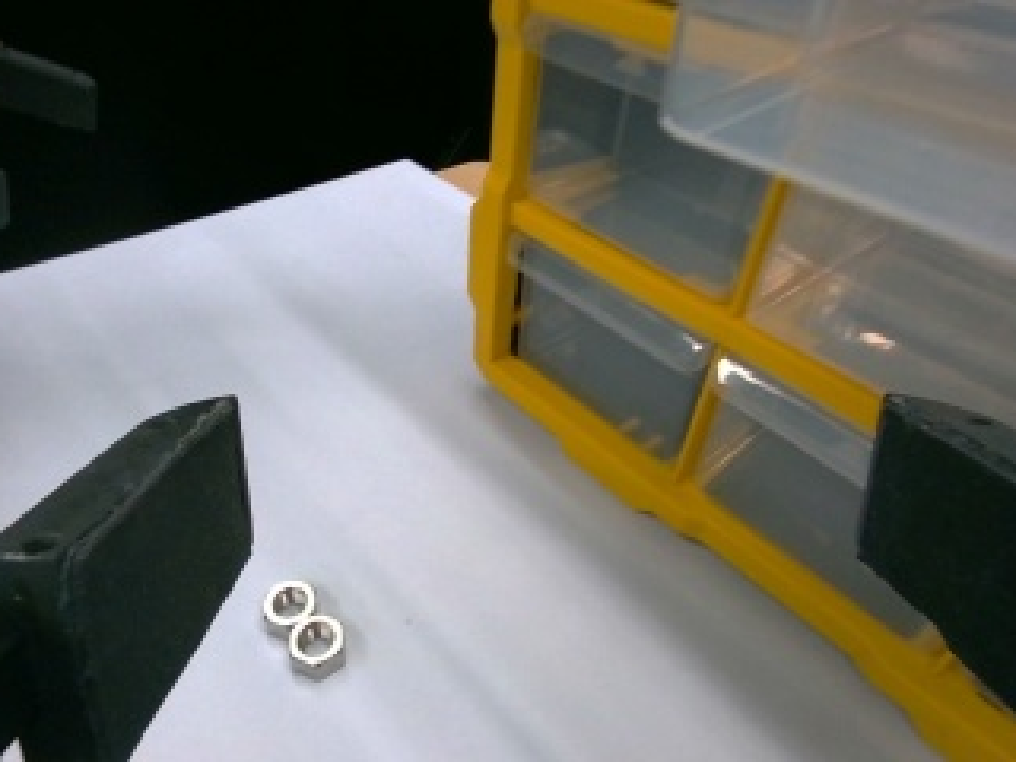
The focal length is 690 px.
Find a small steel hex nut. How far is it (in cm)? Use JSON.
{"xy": [315, 646], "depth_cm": 28.0}
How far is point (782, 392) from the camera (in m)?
0.253
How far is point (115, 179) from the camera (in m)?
1.289
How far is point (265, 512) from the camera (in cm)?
32.7
